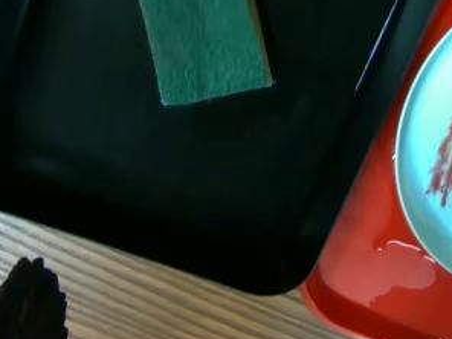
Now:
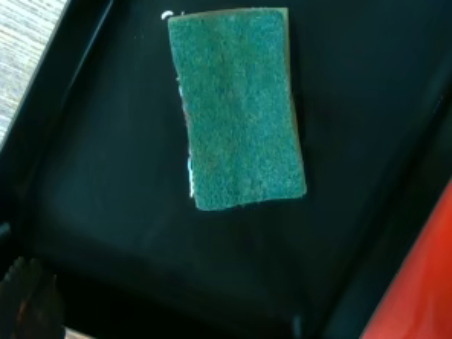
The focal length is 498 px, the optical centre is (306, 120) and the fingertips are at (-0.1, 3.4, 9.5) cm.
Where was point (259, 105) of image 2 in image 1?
out of view
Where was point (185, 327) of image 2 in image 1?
[169, 228]
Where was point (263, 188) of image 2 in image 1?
[227, 80]
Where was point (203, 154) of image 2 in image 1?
[164, 50]
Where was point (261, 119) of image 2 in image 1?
[219, 11]
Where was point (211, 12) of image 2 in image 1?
out of view
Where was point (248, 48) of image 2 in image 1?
out of view
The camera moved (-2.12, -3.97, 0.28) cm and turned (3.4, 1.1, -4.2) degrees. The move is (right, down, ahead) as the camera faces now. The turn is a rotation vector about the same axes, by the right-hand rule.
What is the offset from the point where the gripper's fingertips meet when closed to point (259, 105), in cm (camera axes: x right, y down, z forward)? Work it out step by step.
Match in image 1: out of view, so can't triangulate
Depth by eye: about 22.8 cm
Right of the camera = (x - centre x) * depth / focal length = (259 - 306) * 22.8 / 498 = -2.2 cm
Down from the camera = (y - centre y) * depth / focal length = (105 - 120) * 22.8 / 498 = -0.7 cm
Offset = (right, down, depth) - fingertips = (-2.2, -0.7, 22.8) - (-0.1, 3.4, 9.5) = (-2.1, -4.1, 13.3) cm
Between the fingers? no
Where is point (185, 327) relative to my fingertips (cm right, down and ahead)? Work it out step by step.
Match in image 1: (169, 228)
Lens distortion: small
Without the rotation = (169, 228) rotated by (-3.4, -1.1, 4.2) degrees = (148, 249)
Shift in y = 249 - 327 = -78 px
Pixels from centre = 249 - 120 = 129 px
Depth = (focal length * move down - pixels from centre * move ahead) / shift = (498 * (-3.97) - 129 * 0.28) / (-78) = (-1977.06 - 36.12) / (-78) = -2013.18 / (-78) = 25.8 cm
Right of the camera = (x - centre x) * depth / focal length = (185 - 306) * 25.8 / 498 = -6.3 cm
Down from the camera = (y - centre y) * depth / focal length = (327 - 120) * 25.8 / 498 = 10.7 cm
Offset = (right, down, depth) - fingertips = (-6.3, 10.7, 25.8) - (-0.1, 3.4, 9.5) = (-6.2, 7.3, 16.3) cm
Between the fingers? no
